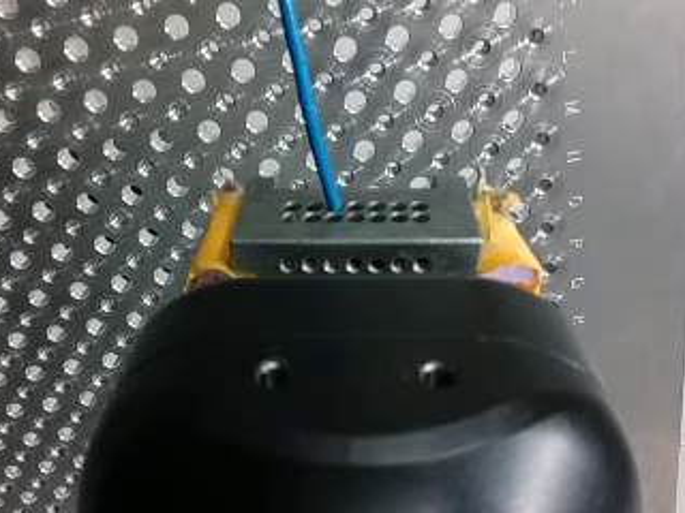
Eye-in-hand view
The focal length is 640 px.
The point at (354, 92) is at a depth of 25.3 centimetres.
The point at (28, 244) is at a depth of 28.5 centimetres.
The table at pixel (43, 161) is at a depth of 26.7 centimetres.
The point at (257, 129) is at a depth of 26.1 centimetres.
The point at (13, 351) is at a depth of 31.2 centimetres.
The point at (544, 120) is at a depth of 25.9 centimetres.
